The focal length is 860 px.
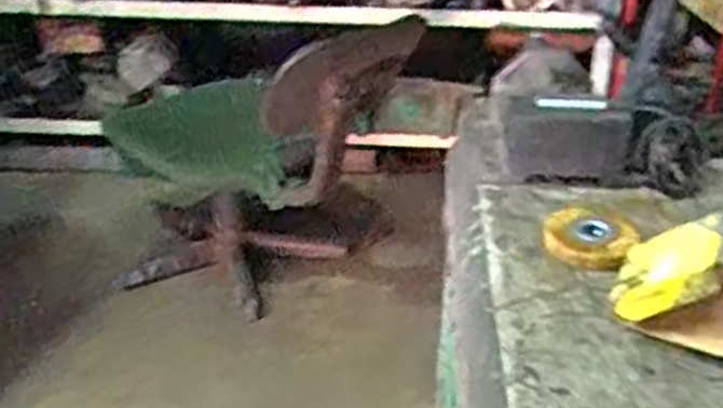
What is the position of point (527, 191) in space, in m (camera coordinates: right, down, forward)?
(0.206, -0.015, 1.075)

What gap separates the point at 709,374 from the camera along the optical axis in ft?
2.57

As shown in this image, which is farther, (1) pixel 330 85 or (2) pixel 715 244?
(1) pixel 330 85

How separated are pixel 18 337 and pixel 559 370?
145.8 centimetres

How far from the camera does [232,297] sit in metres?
1.88

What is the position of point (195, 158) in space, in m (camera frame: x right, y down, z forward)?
(-0.421, -0.116, 2.186)

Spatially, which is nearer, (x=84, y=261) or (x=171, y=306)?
(x=171, y=306)

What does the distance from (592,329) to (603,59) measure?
4.659ft

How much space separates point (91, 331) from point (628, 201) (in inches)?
48.01

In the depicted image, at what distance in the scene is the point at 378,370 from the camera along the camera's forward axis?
166.0 cm

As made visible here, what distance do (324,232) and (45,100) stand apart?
1.04 m

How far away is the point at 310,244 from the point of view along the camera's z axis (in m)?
2.00

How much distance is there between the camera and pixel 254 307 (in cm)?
186.9

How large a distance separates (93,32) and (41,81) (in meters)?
0.30

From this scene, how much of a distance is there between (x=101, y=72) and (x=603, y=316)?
6.165ft

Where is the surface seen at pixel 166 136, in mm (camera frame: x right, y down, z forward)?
(-496, -172, 2191)

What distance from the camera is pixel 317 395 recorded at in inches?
64.74

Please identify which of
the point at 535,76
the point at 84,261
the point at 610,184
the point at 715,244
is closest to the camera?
the point at 715,244

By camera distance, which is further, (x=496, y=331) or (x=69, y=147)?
(x=69, y=147)

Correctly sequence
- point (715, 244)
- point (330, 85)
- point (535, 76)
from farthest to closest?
point (330, 85), point (535, 76), point (715, 244)

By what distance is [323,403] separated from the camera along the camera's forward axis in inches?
63.79

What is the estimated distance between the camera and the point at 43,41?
2318 millimetres

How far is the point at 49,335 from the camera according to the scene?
1.90m
